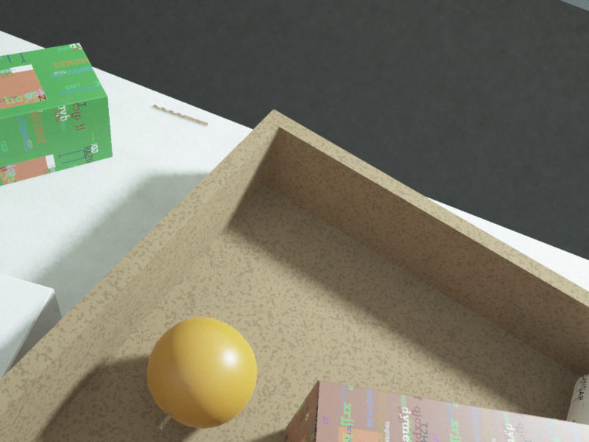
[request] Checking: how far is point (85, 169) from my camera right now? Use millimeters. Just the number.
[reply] 459
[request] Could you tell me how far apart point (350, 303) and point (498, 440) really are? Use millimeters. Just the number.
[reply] 161
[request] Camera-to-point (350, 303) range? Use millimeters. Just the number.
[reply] 433
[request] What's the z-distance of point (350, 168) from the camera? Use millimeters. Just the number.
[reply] 418
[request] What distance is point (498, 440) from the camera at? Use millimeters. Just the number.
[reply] 296
